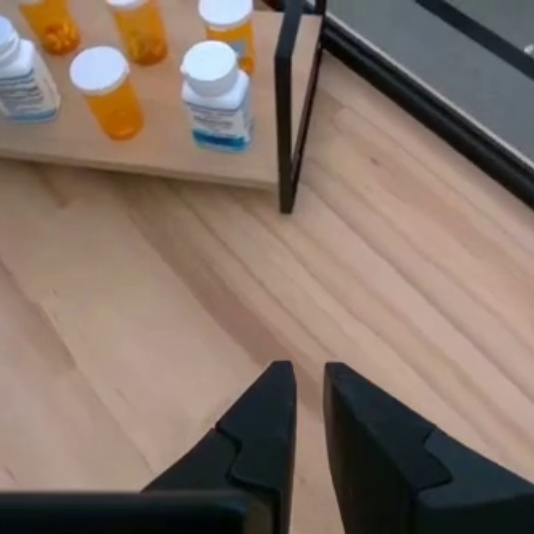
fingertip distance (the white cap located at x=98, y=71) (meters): 0.38
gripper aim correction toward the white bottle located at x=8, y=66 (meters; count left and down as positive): (+0.22, -0.08)
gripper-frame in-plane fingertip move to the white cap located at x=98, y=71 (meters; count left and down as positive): (+0.14, -0.07)
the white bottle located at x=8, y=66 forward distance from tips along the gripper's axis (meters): 0.36
